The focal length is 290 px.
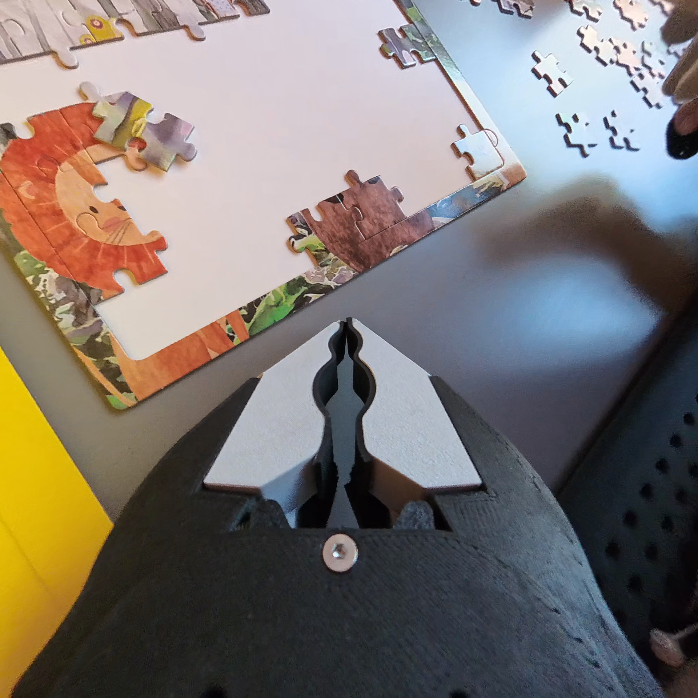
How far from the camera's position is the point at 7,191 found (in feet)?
0.43

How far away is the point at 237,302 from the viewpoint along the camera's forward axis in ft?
0.49

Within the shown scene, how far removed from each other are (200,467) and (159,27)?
0.781ft

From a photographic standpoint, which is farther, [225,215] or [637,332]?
[637,332]

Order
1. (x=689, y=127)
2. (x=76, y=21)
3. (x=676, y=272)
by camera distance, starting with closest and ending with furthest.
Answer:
(x=76, y=21)
(x=689, y=127)
(x=676, y=272)

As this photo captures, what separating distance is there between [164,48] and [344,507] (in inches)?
10.42

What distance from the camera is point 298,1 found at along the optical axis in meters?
0.19

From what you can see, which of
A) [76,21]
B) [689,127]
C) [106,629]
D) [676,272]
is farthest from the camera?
[676,272]

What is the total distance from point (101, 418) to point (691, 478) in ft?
1.08

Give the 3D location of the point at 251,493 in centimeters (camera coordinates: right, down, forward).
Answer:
(-2.1, 3.1, 6.4)

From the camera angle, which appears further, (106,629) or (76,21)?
(76,21)

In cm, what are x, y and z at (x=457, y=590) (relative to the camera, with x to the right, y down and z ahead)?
(1.7, 3.8, 4.6)

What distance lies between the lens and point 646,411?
0.623ft

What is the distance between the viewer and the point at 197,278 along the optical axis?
146mm

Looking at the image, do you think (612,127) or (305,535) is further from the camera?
(612,127)

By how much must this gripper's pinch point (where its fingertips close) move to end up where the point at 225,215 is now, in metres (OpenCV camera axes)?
(-0.065, -0.057, 0.002)

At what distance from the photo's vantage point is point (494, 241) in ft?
0.67

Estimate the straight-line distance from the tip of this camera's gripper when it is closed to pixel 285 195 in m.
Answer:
0.08

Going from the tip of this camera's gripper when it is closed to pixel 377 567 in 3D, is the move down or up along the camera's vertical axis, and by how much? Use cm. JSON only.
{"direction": "down", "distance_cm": 5.0}

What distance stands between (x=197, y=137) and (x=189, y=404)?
14.2 centimetres

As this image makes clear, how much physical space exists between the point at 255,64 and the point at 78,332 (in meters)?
0.18

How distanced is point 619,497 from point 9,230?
0.33 m

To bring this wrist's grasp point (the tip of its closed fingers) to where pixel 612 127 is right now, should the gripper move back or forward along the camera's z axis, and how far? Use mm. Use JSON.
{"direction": "forward", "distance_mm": 112}

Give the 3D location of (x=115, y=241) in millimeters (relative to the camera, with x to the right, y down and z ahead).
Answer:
(-110, -50, 138)

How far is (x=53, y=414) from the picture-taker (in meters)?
0.12

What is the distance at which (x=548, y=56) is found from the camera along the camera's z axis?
0.839 feet

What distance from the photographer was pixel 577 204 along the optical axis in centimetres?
23.4
